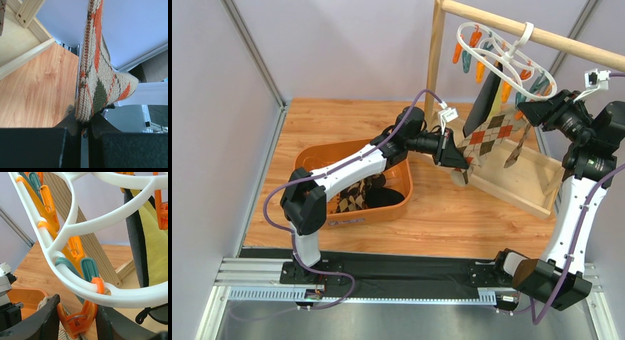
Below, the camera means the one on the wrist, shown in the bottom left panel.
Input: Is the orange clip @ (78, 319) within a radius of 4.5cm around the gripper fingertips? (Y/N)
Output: Y
